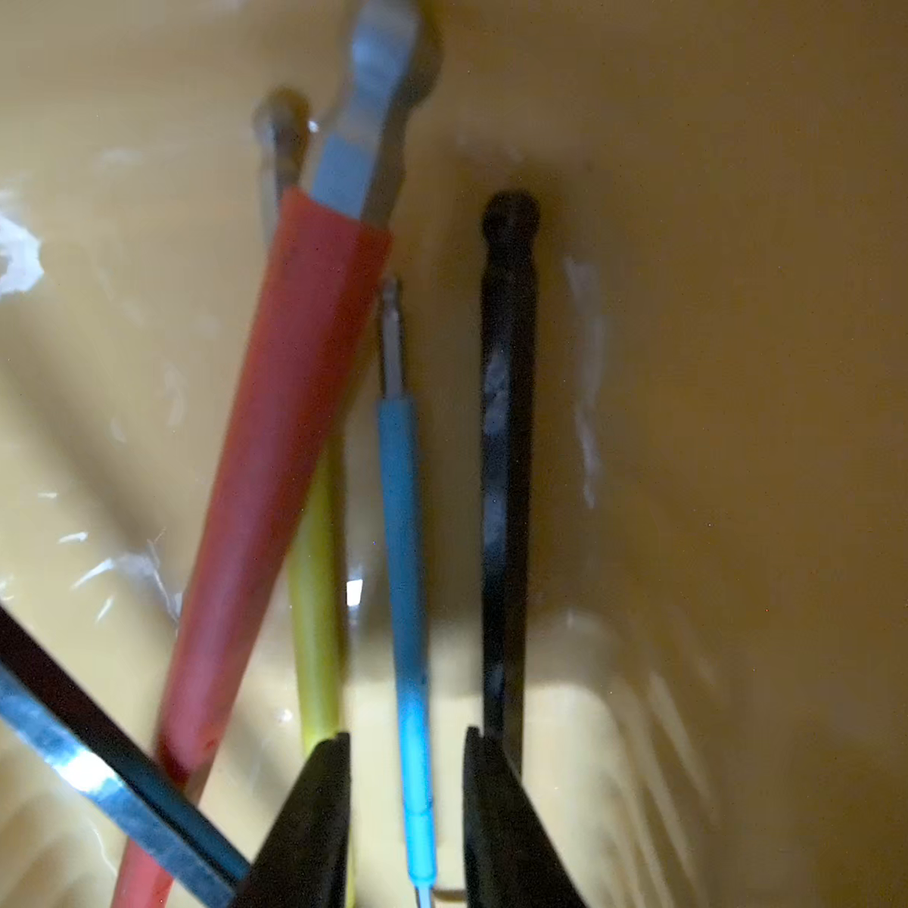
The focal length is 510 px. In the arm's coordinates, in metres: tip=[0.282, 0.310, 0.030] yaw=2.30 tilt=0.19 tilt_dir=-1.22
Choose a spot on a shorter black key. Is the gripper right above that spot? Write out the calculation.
Shorter black key: at (508, 473)
Where the gripper would land: (407, 728)
Gap right in the picture ≈ 0.016 m
Gap up in the picture ≈ 0.050 m
Picture right, in the arm's axes = (cos(yaw), sin(yaw)) = (cos(2.30), sin(2.30)) = (-0.666, 0.746)
Picture up, in the arm's axes = (-sin(yaw), cos(yaw)) = (-0.746, -0.666)
Move = gap right · picture right + gap up · picture up = 0.016 · (-0.666, 0.746) + 0.050 · (-0.746, -0.666) = (-0.048, -0.021) m
Goal = tip + move = (0.282, 0.310) + (-0.048, -0.021) = (0.234, 0.289) m
Length of the move = √((-0.048)² + (-0.021)²) = 0.052 m
Lined up (within 0.02 m)? 0.052 ≥ 0.02, so no
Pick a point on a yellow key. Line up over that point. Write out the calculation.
Yellow key: at (316, 628)
Where the gripper would land: (407, 728)
Gap right in the picture ≈ -0.015 m
Gap up in the picture ≈ 0.023 m
Picture right, in the arm's axes = (cos(yaw), sin(yaw)) = (cos(2.30), sin(2.30)) = (-0.666, 0.746)
Picture up, in the arm's axes = (-sin(yaw), cos(yaw)) = (-0.746, -0.666)
Move = gap right · picture right + gap up · picture up = -0.015 · (-0.666, 0.746) + 0.023 · (-0.746, -0.666) = (-0.007, -0.027) m
Goal = tip + move = (0.282, 0.310) + (-0.007, -0.027) = (0.275, 0.283) m
Length of the move = √((-0.007)² + (-0.027)²) = 0.028 m
Lined up to begin with (within 0.02 m)? 0.028 ≥ 0.02, so no
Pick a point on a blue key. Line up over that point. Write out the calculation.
Blue key: at (400, 511)
Where the gripper would land: (407, 728)
Gap right in the picture ≈ -0.002 m
Gap up in the picture ≈ 0.045 m
Picture right, in the arm's axes = (cos(yaw), sin(yaw)) = (cos(2.30), sin(2.30)) = (-0.666, 0.746)
Picture up, in the arm's axes = (-sin(yaw), cos(yaw)) = (-0.746, -0.666)
Move = gap right · picture right + gap up · picture up = -0.002 · (-0.666, 0.746) + 0.045 · (-0.746, -0.666) = (-0.032, -0.031) m
Goal = tip + move = (0.282, 0.310) + (-0.032, -0.031) = (0.250, 0.279) m
Length of the move = √((-0.032)² + (-0.031)²) = 0.045 m
Lined up to begin with (within 0.02 m)? 0.045 ≥ 0.02, so no
